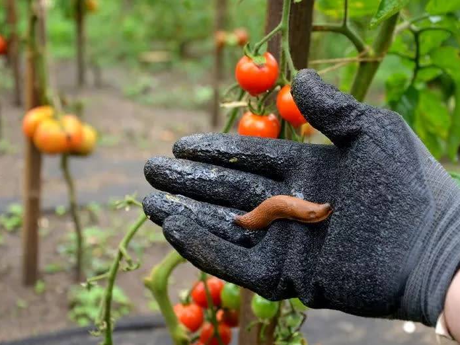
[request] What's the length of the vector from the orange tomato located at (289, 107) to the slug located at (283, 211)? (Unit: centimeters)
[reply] approx. 9.3 centimeters
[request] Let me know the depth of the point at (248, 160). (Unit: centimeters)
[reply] approx. 73.3 centimeters
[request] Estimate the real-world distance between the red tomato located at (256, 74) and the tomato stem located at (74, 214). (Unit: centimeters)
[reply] approx. 71.5 centimeters
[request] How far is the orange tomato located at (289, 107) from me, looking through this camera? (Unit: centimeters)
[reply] approx. 73.8 centimeters
